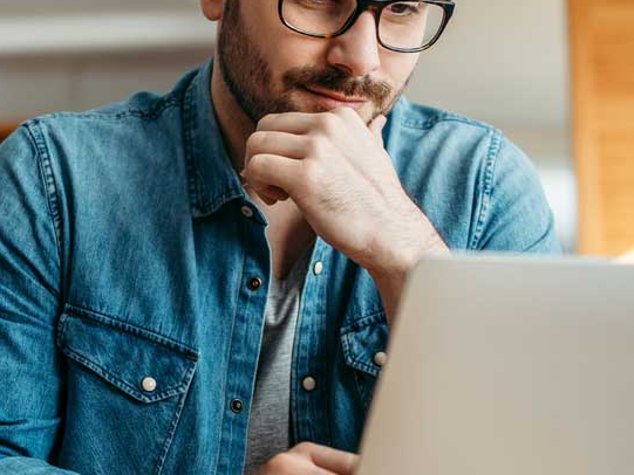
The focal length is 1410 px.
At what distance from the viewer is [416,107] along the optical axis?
4.70ft

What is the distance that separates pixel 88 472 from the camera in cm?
119

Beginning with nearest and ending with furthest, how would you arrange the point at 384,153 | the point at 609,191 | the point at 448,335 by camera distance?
the point at 448,335 → the point at 384,153 → the point at 609,191

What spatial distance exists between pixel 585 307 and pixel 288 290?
0.58 m

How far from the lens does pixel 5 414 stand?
3.70 ft

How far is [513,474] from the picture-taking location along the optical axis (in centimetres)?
77

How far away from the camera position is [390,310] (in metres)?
1.11

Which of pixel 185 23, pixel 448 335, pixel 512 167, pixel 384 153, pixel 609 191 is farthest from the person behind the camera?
pixel 185 23

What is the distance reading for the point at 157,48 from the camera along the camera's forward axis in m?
6.05

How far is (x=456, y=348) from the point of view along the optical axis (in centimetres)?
71

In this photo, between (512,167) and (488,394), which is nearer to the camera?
(488,394)

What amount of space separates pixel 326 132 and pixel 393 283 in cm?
13

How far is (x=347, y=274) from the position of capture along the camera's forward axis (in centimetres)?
128

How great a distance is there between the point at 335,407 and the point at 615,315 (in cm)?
52

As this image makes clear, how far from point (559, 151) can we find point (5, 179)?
760 cm

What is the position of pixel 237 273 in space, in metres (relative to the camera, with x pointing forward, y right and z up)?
(1.26, -0.07, -0.03)

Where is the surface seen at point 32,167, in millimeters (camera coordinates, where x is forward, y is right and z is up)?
(1255, -257, 63)

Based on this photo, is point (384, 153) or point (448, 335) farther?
point (384, 153)

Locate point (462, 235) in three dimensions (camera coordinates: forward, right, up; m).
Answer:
(1.35, 0.13, 0.00)

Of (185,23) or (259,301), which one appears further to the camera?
(185,23)

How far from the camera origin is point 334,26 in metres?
1.24

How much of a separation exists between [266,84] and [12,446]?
1.29 ft

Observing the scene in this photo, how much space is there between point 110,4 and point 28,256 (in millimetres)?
4750
